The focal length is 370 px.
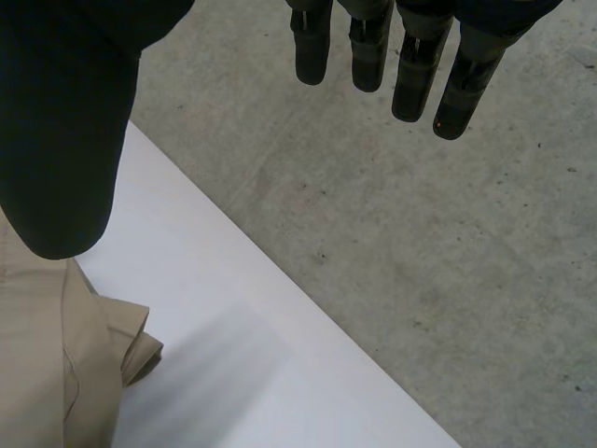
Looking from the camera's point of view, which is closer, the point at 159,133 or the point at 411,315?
the point at 411,315

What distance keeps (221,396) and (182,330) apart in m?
0.092

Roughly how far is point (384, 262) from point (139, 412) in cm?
44.9

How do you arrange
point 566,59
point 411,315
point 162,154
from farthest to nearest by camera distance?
point 162,154
point 411,315
point 566,59

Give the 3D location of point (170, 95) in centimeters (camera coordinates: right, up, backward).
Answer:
(-25.9, 26.0, -75.9)

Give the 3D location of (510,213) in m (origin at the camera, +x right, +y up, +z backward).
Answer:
(0.337, 0.012, -0.571)

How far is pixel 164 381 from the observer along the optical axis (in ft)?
1.183

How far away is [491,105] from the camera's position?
1.852 ft

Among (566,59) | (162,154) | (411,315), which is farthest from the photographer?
(162,154)

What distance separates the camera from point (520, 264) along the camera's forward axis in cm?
57.4

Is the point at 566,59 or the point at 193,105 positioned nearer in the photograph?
the point at 566,59

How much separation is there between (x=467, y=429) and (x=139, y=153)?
782 mm

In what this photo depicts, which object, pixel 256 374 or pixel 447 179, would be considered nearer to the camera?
pixel 256 374

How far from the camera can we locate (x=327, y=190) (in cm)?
66.9

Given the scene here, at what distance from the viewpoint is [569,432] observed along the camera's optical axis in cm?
57.6

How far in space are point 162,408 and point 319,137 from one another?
48.9cm

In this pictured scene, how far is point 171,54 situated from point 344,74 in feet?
1.207

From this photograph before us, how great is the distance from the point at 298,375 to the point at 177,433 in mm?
200

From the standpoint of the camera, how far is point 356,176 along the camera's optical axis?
64.8cm

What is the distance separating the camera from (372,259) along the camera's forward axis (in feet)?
2.143

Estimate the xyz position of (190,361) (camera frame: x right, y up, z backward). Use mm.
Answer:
(-114, -153, -399)

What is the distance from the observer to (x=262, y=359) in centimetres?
47.2

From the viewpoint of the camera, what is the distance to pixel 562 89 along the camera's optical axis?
1.735 feet
